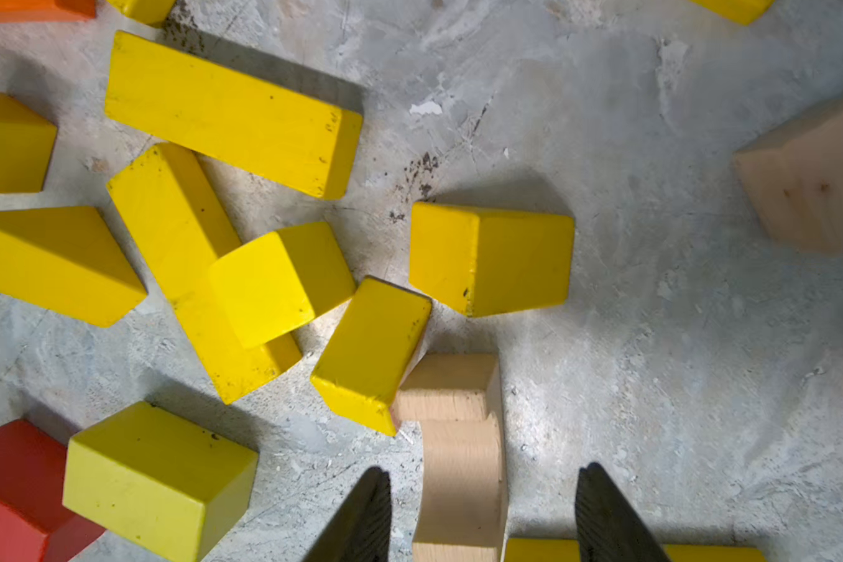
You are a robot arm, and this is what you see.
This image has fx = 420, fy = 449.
Operator: Compared to the bare wooden block at (842, 173), does the short yellow brick at (361, 368) lie to the left or the right in this wrist-camera image?
a. right b. left
Robot: b
Operator: Vertically in the image, from the bare wooden block at (842, 173) to the short yellow brick at (361, 368): up or down?
a. up b. down
Robot: b
Operator: Robot gripper question: is the yellow block at (274, 132) within 20 centimetres of the fingertips in a straight line?
a. No b. Yes
Robot: b
